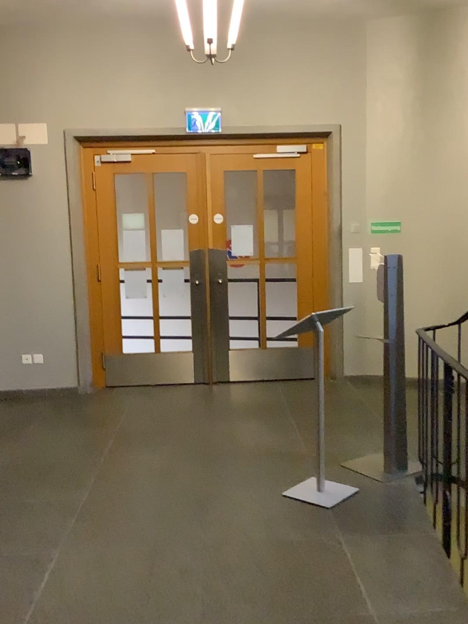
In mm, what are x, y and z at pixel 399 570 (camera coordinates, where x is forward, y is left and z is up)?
(3084, -729, -1138)

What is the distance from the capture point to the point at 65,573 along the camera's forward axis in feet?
10.4

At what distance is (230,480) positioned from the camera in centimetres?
425

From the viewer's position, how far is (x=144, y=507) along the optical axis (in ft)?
12.7

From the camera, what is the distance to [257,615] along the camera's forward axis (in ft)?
9.10

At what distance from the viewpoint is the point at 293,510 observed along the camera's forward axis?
379cm

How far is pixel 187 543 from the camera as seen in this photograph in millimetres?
3431

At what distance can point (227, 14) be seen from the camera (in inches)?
171

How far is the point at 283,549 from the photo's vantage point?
10.9ft

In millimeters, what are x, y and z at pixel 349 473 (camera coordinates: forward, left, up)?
(4297, -710, -995)

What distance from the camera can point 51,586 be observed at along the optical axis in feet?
10.0
